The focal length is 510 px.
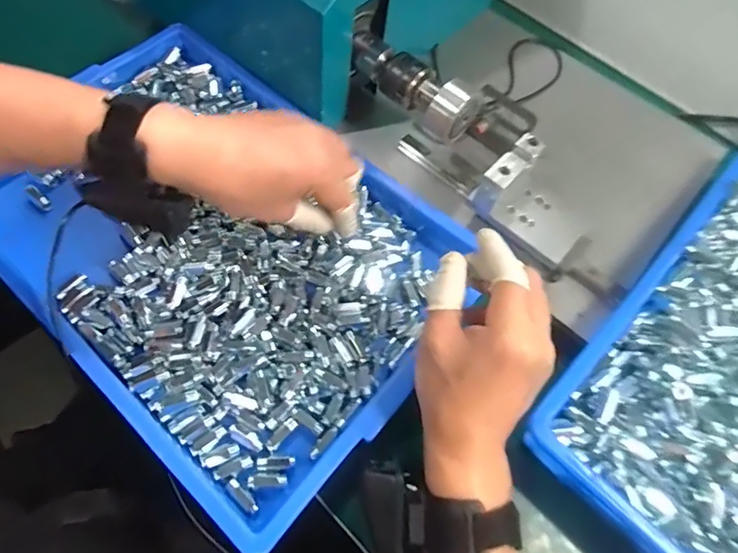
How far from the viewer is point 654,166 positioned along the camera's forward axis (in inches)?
20.65

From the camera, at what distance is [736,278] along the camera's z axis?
16.42 inches

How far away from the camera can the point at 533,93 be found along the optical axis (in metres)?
0.550

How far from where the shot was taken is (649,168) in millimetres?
524

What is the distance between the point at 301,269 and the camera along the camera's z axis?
45.1 centimetres

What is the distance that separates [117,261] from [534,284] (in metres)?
0.340

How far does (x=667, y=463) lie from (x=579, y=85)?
0.386 metres

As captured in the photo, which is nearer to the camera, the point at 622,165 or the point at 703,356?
the point at 703,356

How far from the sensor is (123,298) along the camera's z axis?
1.382ft

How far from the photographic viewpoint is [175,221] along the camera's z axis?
351mm

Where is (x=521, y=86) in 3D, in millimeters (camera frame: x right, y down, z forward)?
(166, -210, 552)

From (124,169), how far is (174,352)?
0.507 feet

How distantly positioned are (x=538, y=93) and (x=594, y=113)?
0.206 ft

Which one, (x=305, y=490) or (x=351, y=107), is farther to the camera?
(x=351, y=107)

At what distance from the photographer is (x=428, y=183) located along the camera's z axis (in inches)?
20.24

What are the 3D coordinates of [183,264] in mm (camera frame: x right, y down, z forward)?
(-158, -11, 429)

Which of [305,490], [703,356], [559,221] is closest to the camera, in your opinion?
[305,490]

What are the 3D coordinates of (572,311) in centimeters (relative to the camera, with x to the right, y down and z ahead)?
(16.9, 2.8, 43.8)

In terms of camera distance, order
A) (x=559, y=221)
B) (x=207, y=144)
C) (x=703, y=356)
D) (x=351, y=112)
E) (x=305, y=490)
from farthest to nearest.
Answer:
1. (x=351, y=112)
2. (x=559, y=221)
3. (x=703, y=356)
4. (x=305, y=490)
5. (x=207, y=144)

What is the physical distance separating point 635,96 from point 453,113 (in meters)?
0.279

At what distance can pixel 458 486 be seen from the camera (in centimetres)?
32.2

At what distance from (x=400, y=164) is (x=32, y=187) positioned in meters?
0.350

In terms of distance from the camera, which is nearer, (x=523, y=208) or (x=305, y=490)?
(x=305, y=490)
